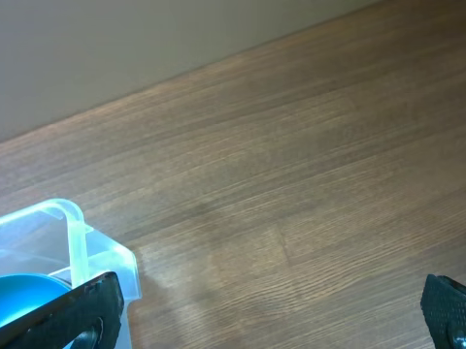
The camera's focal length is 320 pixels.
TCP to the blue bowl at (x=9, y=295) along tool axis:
17.3 cm
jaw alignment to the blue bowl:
left: 28.8 cm, down: 18.4 cm
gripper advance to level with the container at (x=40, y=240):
18.6 cm
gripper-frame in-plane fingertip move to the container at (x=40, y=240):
left: 24.5 cm, down: 12.3 cm
